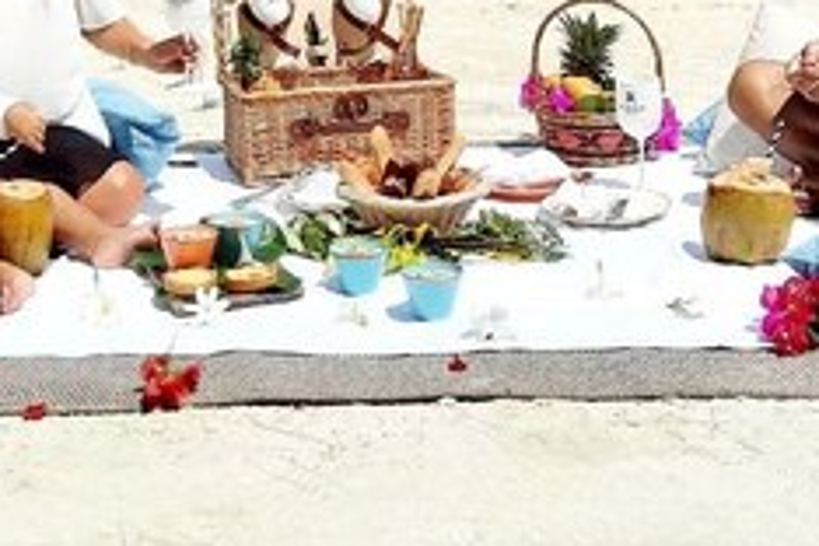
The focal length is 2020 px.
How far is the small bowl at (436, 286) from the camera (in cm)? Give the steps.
Opposite edges: (432, 259), (432, 322)
Real size ≈ 16.0 cm
Apparent size = 322 - 259 = 63 px
Depth = focal length · real size / apparent size = 2020 · 16.0 / 63 = 513.0 cm
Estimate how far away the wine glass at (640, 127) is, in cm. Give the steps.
Opposite edges: (638, 78), (642, 188)
Real size ≈ 32.8 cm
Apparent size = √((642 - 638)² + (188 - 78)²) = 110 px
Depth = focal length · real size / apparent size = 2020 · 32.8 / 110 = 602.3 cm
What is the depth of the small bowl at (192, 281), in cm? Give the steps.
Opposite edges: (159, 285), (218, 282)
Real size ≈ 15.3 cm
Apparent size = √((218 - 159)² + (285 - 282)²) = 59 px
Depth = focal length · real size / apparent size = 2020 · 15.3 / 59 = 523.8 cm
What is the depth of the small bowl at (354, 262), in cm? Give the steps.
Opposite edges: (357, 235), (357, 297)
Real size ≈ 16.3 cm
Apparent size = 297 - 235 = 62 px
Depth = focal length · real size / apparent size = 2020 · 16.3 / 62 = 531.1 cm
